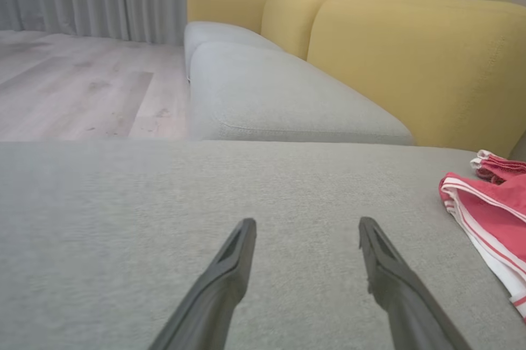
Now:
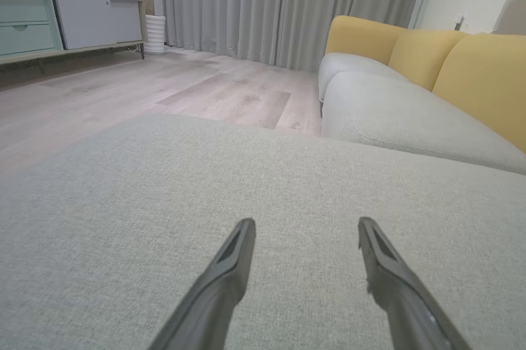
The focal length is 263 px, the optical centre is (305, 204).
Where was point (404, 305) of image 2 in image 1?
on the gripper
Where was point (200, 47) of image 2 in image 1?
[21, 26]
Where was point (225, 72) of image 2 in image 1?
[59, 55]
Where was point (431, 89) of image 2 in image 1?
[305, 58]
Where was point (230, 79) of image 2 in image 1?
[67, 63]
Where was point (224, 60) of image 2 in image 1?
[58, 39]
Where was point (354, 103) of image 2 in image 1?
[215, 83]
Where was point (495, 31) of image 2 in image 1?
out of view
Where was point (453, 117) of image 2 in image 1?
[326, 88]
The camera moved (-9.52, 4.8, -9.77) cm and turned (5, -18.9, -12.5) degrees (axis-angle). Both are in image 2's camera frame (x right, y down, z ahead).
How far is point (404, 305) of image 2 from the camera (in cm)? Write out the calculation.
In image 1: it moves with the camera, so can't triangulate
Depth ≈ 7.1 cm
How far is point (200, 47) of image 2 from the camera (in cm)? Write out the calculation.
In image 1: (21, 26)
Lens distortion: too large to triangulate
Depth ≈ 338.7 cm
